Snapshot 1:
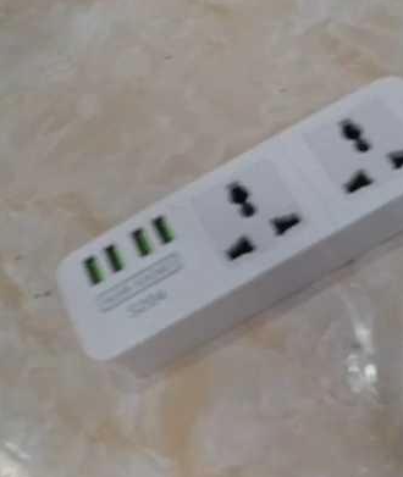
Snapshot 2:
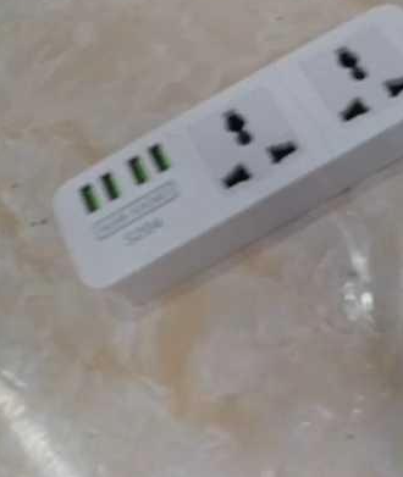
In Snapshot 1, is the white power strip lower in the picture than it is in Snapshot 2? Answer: yes
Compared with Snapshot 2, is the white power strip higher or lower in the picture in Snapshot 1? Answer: lower
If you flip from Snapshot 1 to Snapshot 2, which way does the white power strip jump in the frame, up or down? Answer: up
